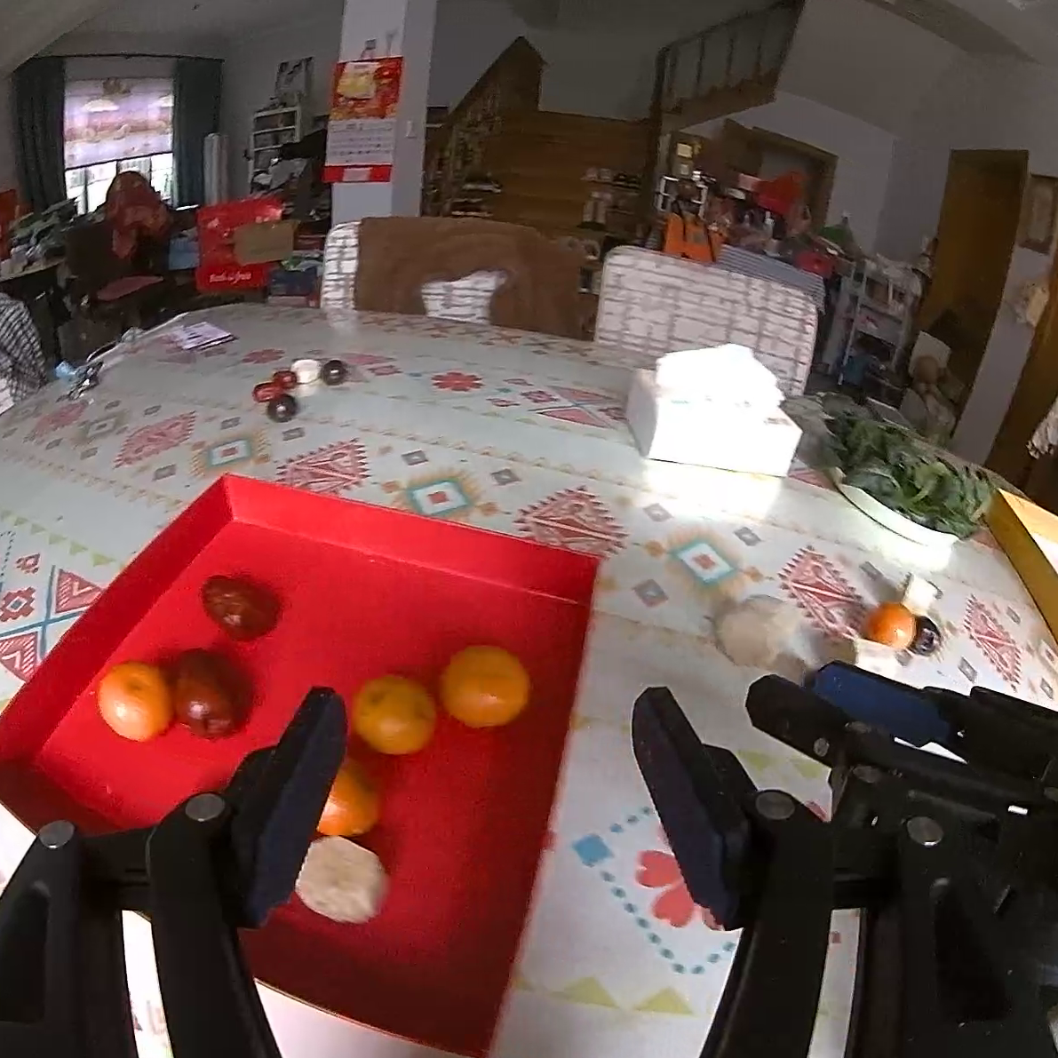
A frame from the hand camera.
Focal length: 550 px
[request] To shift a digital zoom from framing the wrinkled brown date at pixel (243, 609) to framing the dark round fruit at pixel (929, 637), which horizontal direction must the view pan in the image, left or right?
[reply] right
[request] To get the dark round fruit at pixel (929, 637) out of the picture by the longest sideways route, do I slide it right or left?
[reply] left
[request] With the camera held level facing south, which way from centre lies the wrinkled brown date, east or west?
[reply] east
